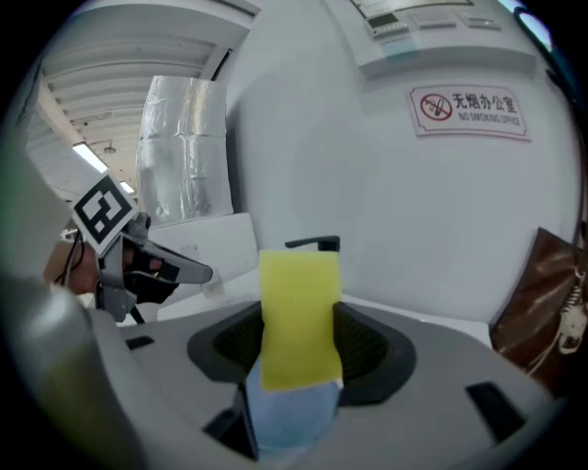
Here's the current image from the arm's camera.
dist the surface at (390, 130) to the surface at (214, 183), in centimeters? Close to 59.3 centimeters.
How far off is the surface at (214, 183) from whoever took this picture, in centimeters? The surface at (214, 183) sits about 49.0 centimeters away.
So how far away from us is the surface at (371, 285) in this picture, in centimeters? 30.3 centimeters or so.
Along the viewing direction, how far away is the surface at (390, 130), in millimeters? Around 213 millimeters.
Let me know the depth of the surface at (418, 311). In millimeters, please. It's about 223 millimeters away.
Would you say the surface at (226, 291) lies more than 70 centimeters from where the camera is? no
